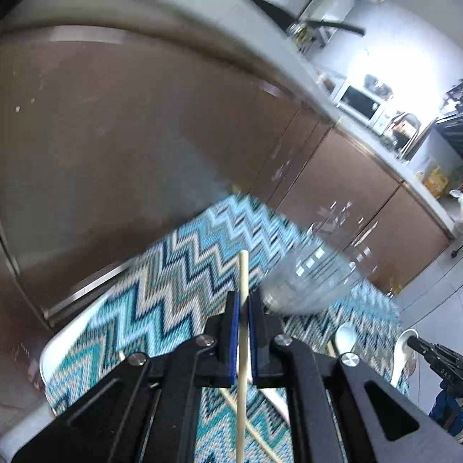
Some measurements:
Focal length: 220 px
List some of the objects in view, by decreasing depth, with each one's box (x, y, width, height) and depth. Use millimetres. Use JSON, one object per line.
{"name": "white microwave", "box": [334, 80, 61, 55], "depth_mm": 1130}
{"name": "brown cabinet", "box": [278, 129, 120, 118], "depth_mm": 991}
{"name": "brown cabinet", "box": [354, 186, 95, 106], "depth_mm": 928}
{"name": "clear plastic container", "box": [260, 236, 117, 79], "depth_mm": 267}

